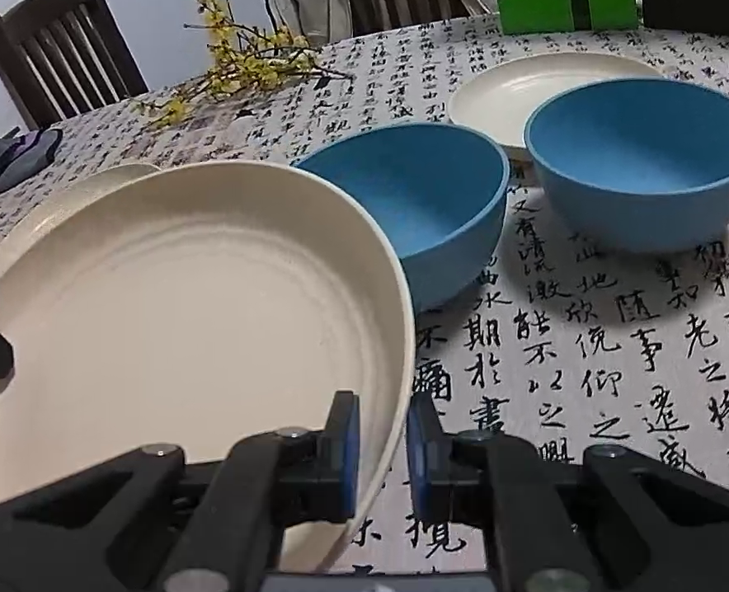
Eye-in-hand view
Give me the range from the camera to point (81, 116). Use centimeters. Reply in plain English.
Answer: Measured from the camera, point (81, 116) is 96.1 centimeters away.
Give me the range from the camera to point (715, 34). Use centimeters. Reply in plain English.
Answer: Measured from the camera, point (715, 34) is 59.3 centimeters away.
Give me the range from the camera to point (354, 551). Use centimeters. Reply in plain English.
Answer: Measured from the camera, point (354, 551) is 26.8 centimeters away.
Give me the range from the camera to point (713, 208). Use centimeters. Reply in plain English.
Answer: Measured from the camera, point (713, 208) is 29.3 centimeters away.
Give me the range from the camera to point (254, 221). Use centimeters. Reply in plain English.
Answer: Measured from the camera, point (254, 221) is 21.6 centimeters away.
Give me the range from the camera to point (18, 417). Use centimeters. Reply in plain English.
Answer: Measured from the camera, point (18, 417) is 19.1 centimeters away.
